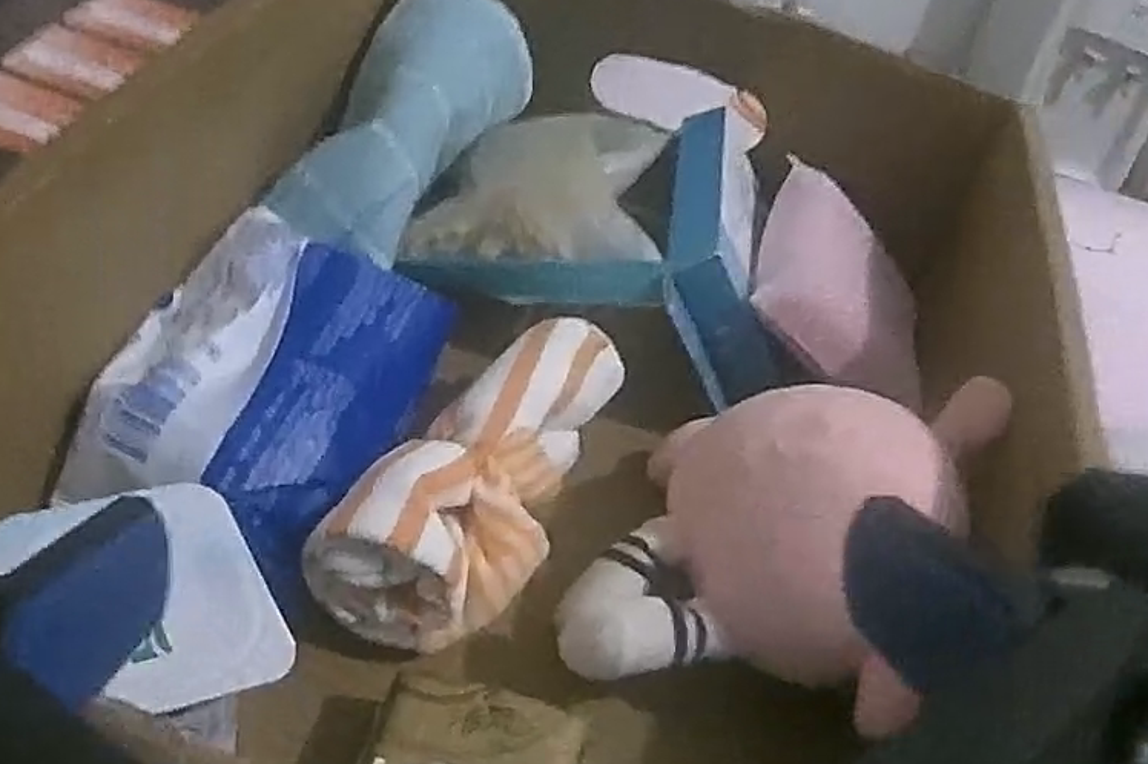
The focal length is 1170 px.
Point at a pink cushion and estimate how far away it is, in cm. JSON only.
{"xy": [835, 289], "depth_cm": 40.5}
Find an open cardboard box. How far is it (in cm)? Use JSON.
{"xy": [6, 273], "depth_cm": 27.2}
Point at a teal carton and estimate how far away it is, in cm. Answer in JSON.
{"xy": [712, 243], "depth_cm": 40.0}
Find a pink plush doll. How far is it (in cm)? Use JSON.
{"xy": [804, 488], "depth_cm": 30.9}
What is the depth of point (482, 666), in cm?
30.9
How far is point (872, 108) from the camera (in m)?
0.468
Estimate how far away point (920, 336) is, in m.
0.440
